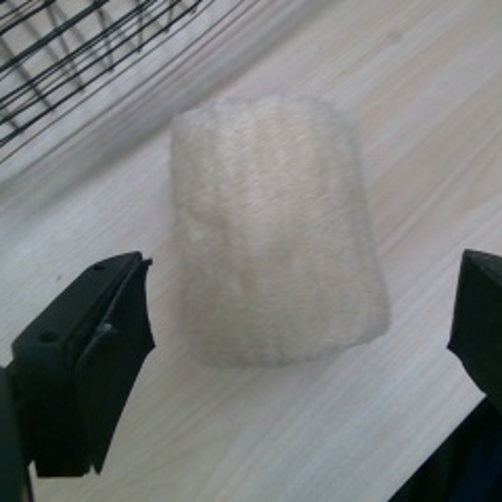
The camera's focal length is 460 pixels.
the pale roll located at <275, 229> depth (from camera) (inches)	4.9
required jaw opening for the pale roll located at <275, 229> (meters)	0.058
